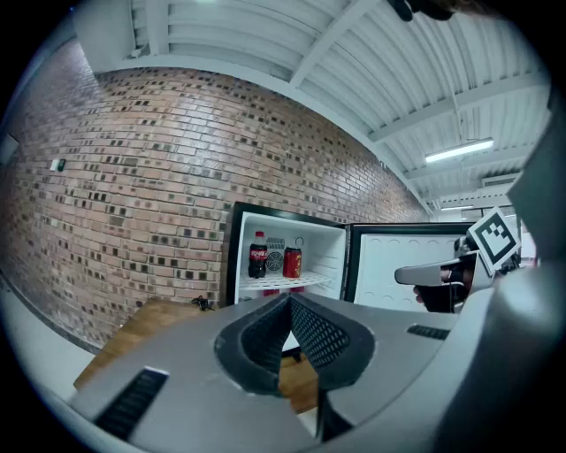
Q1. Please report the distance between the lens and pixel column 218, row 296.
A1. ~71 cm.

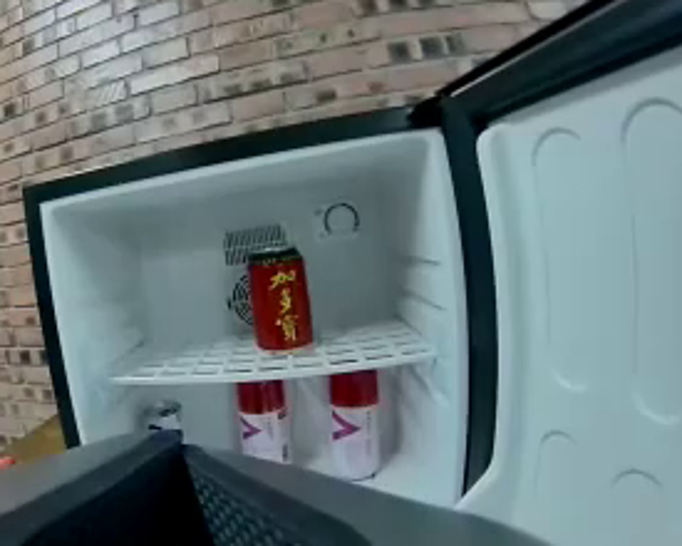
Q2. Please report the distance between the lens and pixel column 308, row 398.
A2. ~52 cm.

